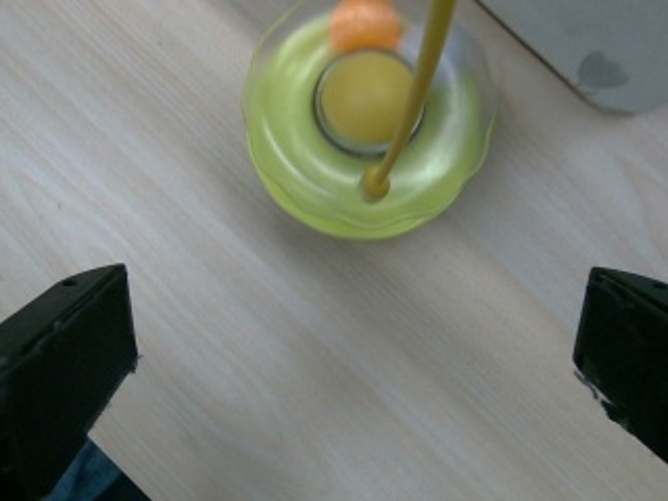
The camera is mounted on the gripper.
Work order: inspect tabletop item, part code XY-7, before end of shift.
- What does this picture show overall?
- A view from above of a tabletop with a colorful plastic object on it, and dark gripper fingers at the left and right edges.
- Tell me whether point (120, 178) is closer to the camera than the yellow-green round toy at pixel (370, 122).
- nope
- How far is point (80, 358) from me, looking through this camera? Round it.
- 3 in or so.
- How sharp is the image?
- Somewhat soft and blurry
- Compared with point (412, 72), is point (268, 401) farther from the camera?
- yep
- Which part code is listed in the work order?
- XY-7
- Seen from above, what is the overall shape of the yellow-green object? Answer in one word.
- Round
